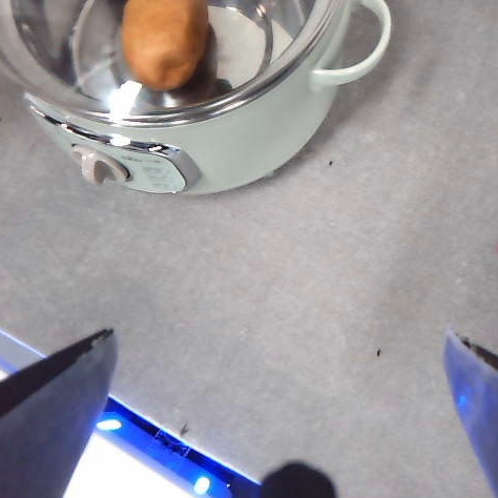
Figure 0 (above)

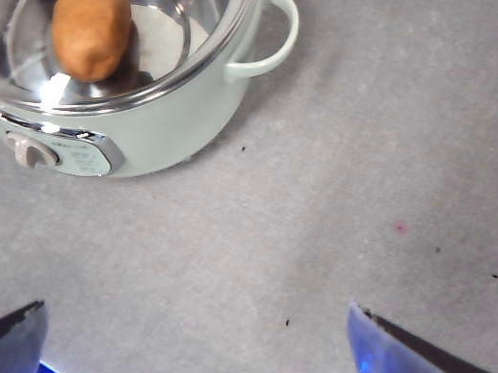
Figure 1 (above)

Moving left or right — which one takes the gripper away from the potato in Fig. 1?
right
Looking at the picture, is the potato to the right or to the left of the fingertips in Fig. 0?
left
